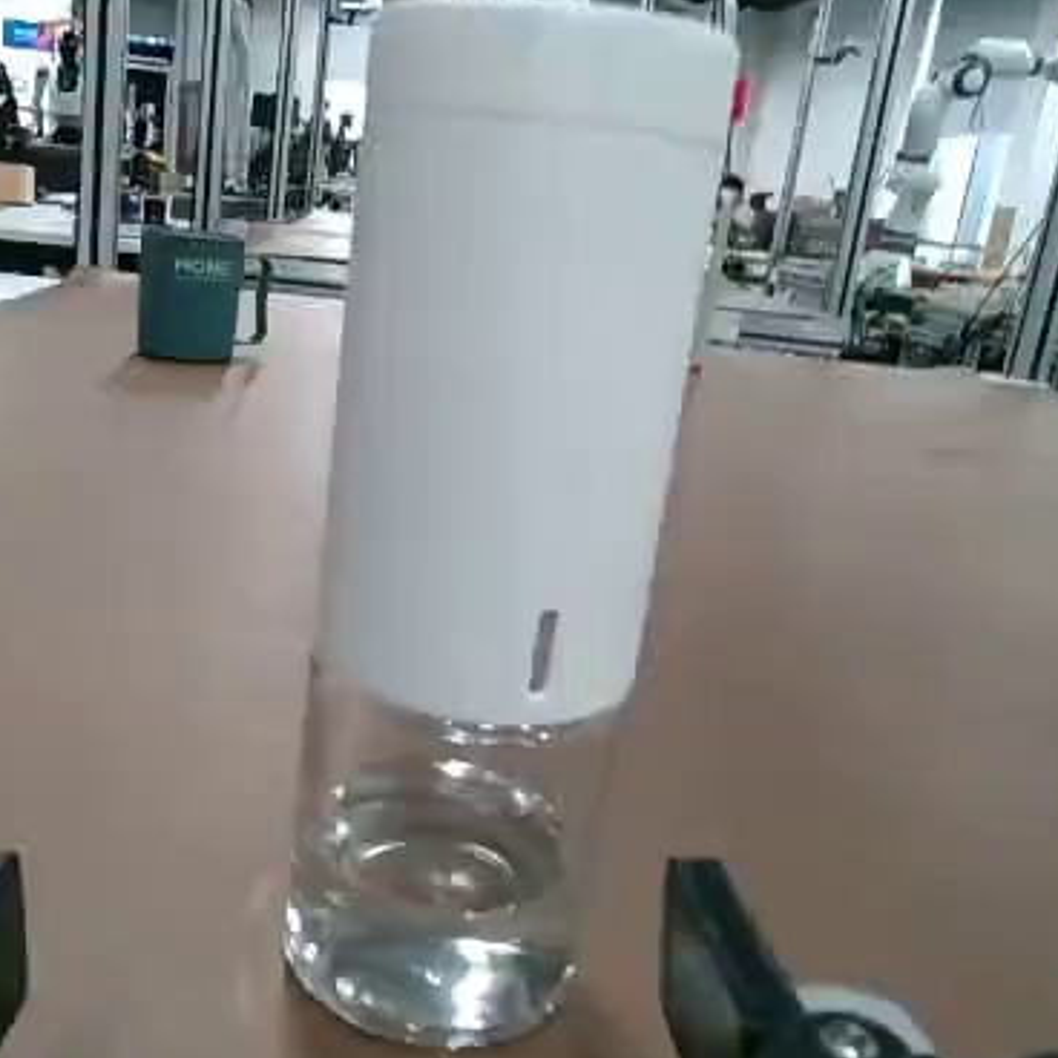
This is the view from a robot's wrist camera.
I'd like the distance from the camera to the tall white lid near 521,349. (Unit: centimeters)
17.3 centimeters
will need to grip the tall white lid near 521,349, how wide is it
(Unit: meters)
0.057 meters
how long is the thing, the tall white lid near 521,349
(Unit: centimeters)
11.3 centimeters
